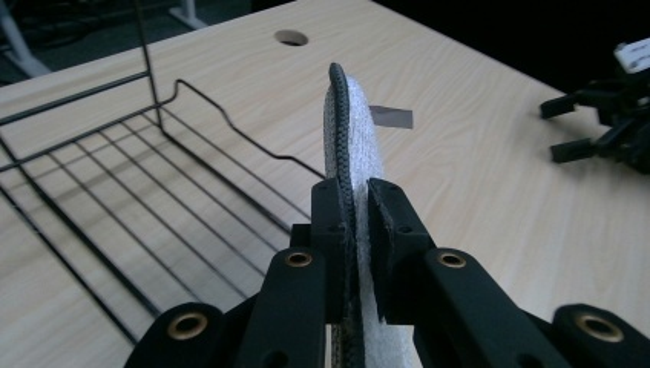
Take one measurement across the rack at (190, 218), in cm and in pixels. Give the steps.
True size ≈ 18.7 cm
Edges: (62, 263), (228, 116)
Size in pixels = √((228 - 62)² + (263 - 116)²) = 222 px
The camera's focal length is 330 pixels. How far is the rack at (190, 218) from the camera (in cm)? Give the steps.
Depth = focal length · true size / size in pixels = 330 · 18.7 / 222 = 27.8 cm
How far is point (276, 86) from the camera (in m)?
0.39
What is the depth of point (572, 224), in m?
0.34
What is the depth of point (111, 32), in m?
1.64
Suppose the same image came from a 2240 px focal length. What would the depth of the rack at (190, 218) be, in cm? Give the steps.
Depth = focal length · true size / size in pixels = 2240 · 18.7 / 222 = 188.7 cm
